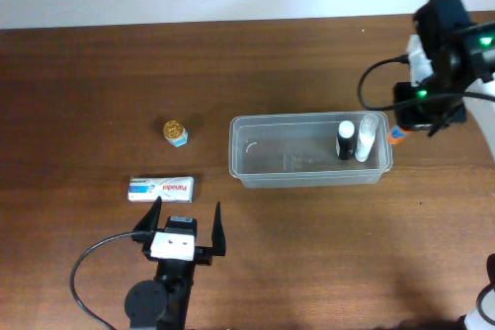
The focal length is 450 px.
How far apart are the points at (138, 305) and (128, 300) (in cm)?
1.6
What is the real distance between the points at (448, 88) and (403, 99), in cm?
9.6
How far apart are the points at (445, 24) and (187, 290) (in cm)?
52.6
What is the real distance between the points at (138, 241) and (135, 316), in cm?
15.3
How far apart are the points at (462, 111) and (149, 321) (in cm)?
51.8
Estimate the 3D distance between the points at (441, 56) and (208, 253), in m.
0.449
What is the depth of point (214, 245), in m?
0.726
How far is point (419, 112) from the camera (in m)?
0.642
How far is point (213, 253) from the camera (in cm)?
75.6
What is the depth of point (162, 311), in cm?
58.9
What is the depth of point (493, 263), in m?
0.512
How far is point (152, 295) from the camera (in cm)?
59.9
